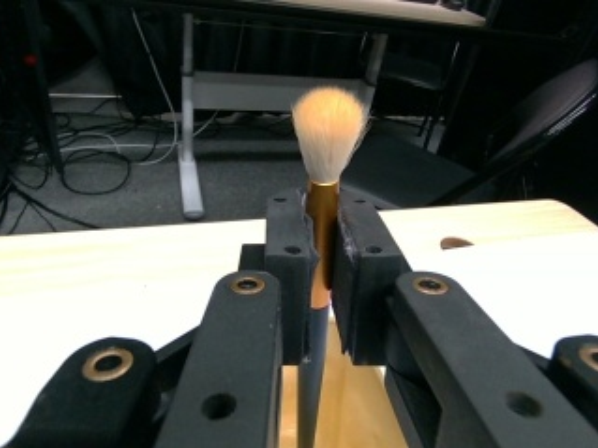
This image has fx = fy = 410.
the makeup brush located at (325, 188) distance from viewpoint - 9.8 cm
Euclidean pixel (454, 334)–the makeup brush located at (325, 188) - 4.7 cm
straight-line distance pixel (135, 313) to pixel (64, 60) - 193.3 cm
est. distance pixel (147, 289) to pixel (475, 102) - 111.7 cm
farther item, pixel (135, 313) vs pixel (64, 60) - pixel (64, 60)
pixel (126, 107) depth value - 195.5 cm
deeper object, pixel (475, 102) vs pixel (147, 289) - pixel (475, 102)
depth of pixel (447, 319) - 6.7 cm
